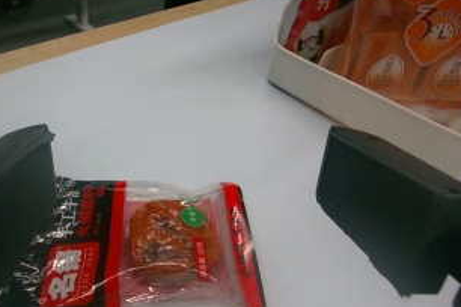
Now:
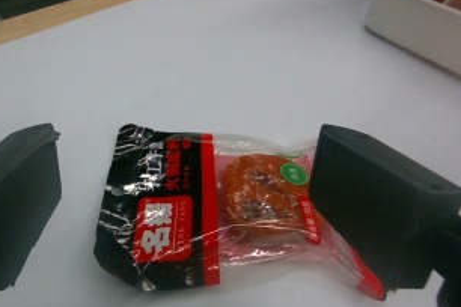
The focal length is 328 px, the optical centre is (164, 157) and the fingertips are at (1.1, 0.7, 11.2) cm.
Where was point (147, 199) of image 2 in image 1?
[58, 247]
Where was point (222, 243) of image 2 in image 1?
[122, 285]
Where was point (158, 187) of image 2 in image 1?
[71, 234]
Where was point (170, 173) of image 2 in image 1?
[83, 221]
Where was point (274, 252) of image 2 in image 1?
[170, 290]
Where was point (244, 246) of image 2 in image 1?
[144, 286]
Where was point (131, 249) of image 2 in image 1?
[38, 296]
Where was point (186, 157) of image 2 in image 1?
[98, 204]
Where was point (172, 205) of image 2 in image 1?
[81, 251]
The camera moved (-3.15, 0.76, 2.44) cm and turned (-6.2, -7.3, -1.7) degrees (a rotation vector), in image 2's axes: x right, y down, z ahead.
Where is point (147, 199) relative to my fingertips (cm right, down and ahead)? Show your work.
Match in image 1: (58, 247)
Lens distortion: small
Corrected for the turn = (58, 247) rotated by (6.2, 7.3, 1.7) degrees = (102, 205)
Shift in x = 102 - 147 = -45 px
Pixels from centre = 102 - 164 = -62 px
Depth = (focal length · move right - pixels from centre · move ahead) / shift = (328 · (-3.15) - (-62) · 2.44) / (-45) = (-1033.2 - (-151.28)) / (-45) = -881.92 / (-45) = 19.6 cm
Right of the camera = (x - centre x) · depth / focal length = (147 - 164) · 19.6 / 328 = -1.0 cm
Down from the camera = (y - centre y) · depth / focal length = (199 - 157) · 19.6 / 328 = 2.5 cm
Offset = (right, down, depth) - fingertips = (-1.0, 2.5, 19.6) - (1.1, 0.7, 11.2) = (-2.1, 1.8, 8.4) cm
Between the fingers? no
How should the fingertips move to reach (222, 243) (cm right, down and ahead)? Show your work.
Match in image 1: (122, 285)
Lens distortion: small
Corrected for the turn = (122, 285) rotated by (6.2, 7.3, 1.7) degrees = (162, 244)
Shift in x = 162 - 222 = -60 px
Pixels from centre = 162 - 164 = -2 px
Depth = (focal length · move right - pixels from centre · move ahead) / shift = (328 · (-3.15) - (-2) · 2.44) / (-60) = (-1033.2 - (-4.88)) / (-60) = -1028.32 / (-60) = 17.1 cm
Right of the camera = (x - centre x) · depth / focal length = (222 - 164) · 17.1 / 328 = 3.0 cm
Down from the camera = (y - centre y) · depth / focal length = (243 - 157) · 17.1 / 328 = 4.5 cm
Offset = (right, down, depth) - fingertips = (3.0, 4.5, 17.1) - (1.1, 0.7, 11.2) = (1.9, 3.8, 5.9) cm
Between the fingers? no
